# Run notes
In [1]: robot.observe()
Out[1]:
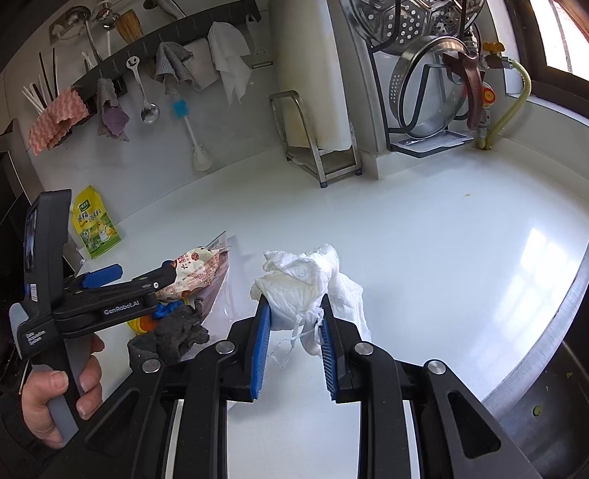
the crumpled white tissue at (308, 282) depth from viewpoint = 11 centimeters
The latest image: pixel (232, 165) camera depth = 55 centimeters
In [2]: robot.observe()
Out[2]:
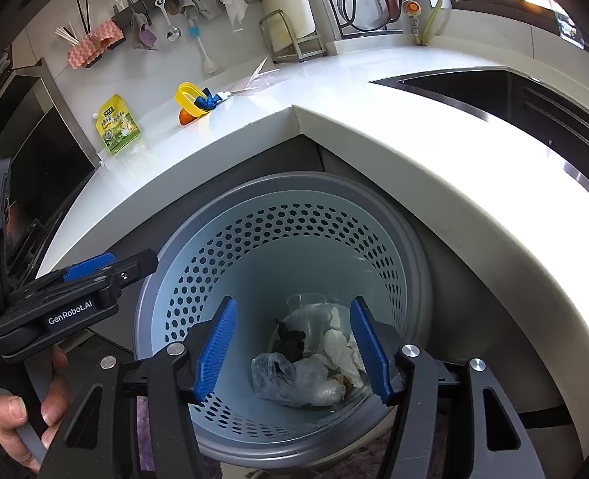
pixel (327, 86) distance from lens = 25 centimeters
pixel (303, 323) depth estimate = 38 centimeters
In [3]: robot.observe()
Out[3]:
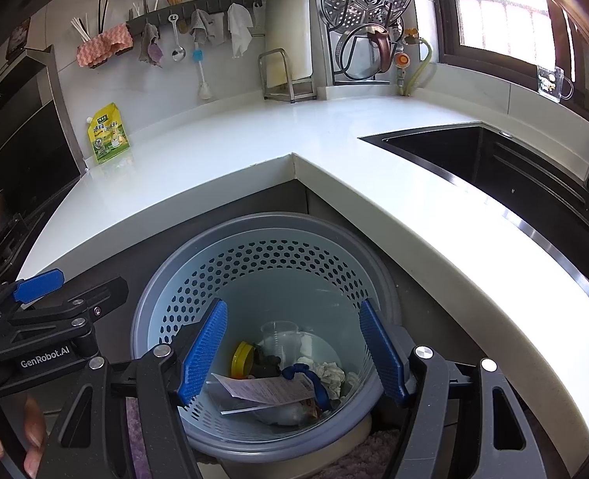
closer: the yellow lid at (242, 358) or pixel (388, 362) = Pixel (388, 362)
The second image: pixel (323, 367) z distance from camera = 31 centimeters
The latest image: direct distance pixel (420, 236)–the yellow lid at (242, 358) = 34 centimeters
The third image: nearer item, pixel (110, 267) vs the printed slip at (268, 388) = Pixel (110, 267)
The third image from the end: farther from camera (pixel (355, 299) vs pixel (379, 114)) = Pixel (379, 114)
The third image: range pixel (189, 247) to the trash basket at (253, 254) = 9 centimeters
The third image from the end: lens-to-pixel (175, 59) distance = 32 centimeters
